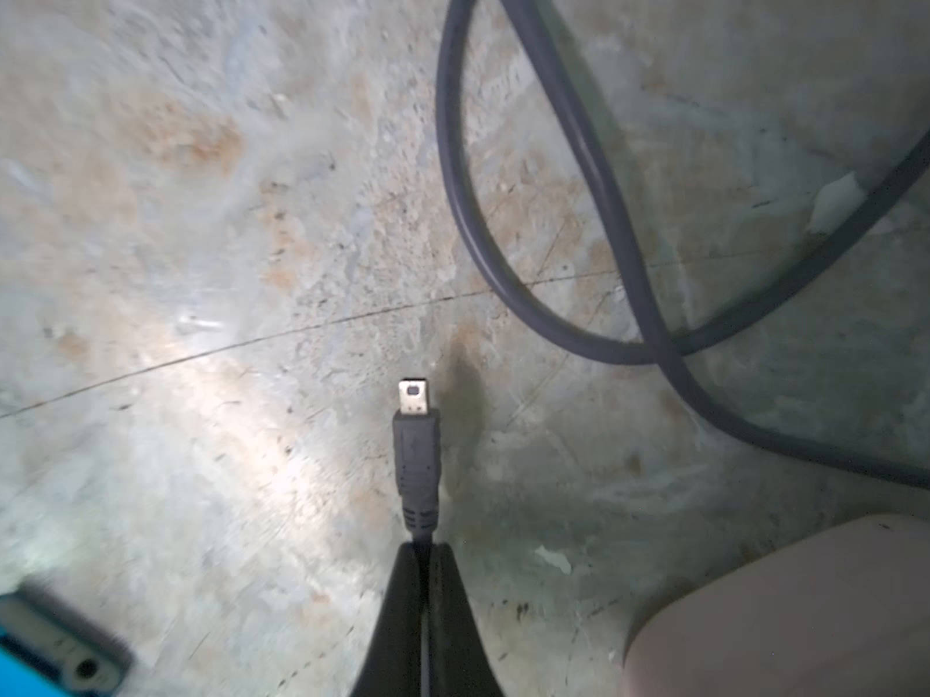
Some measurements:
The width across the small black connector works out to 0.4in.
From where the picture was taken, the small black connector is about 3.4in away.
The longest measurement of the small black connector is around 1.4in.
